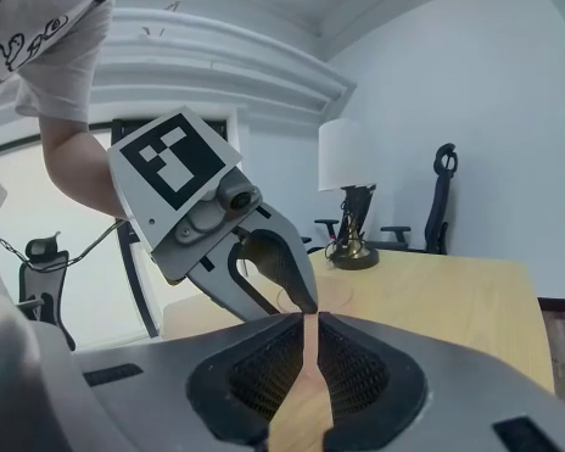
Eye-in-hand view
Depth of the spot at pixel (445, 162) from the viewer?
Answer:
Roughly 82.1 cm.
What is the range offset of the spot at pixel (458, 219) behind the lamp near (352, 227)?
Answer:
Close to 47.8 cm.
Checking: how far is the spot at pixel (436, 81) from my camera right now?
Answer:
The spot at pixel (436, 81) sits about 84.3 cm away.
What distance is there between the lamp near (352, 227) and the spot at pixel (452, 173)?
Answer:
Looks like 80.0 cm.
What is the direct line distance between the spot at pixel (431, 241) and the spot at pixel (445, 162)?
Answer:
Approximately 50.6 cm.
